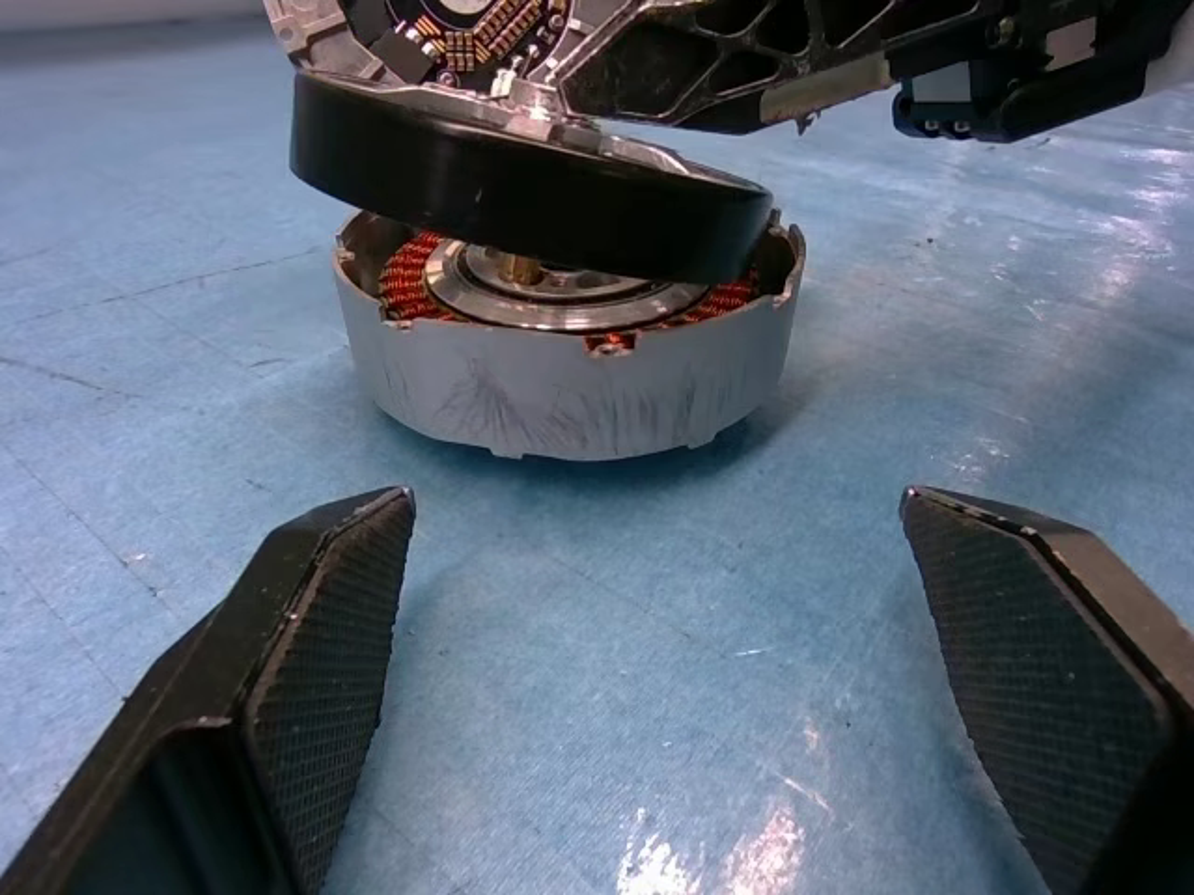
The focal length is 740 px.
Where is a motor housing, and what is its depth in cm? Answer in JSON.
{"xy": [571, 362], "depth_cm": 11.7}
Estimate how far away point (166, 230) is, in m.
0.230
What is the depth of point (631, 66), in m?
0.120
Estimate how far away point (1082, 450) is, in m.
0.153
